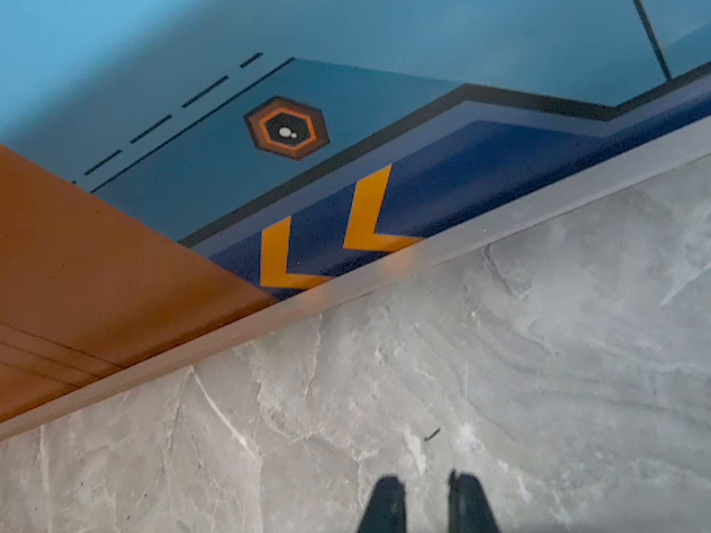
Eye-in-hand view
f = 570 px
- measured distance the spot at x=651, y=155 to the spot at x=593, y=431 (centimetres): 14.5
- range to the spot at x=414, y=402 (centimetres): 32.9
- distance from camera to the spot at x=593, y=431 (centimetres): 25.8
- estimated depth of the spot at x=448, y=277 (centimetres): 34.6
- the spot at x=41, y=32 depth (centimetres): 27.2
- sensor-to-spot at x=103, y=294 distance (centimetres): 47.6
- measured distance the spot at x=103, y=294 to the spot at x=41, y=32 (centimetres): 24.1
- greater camera distance (the spot at x=95, y=412, the spot at x=651, y=155): spot at x=95, y=412
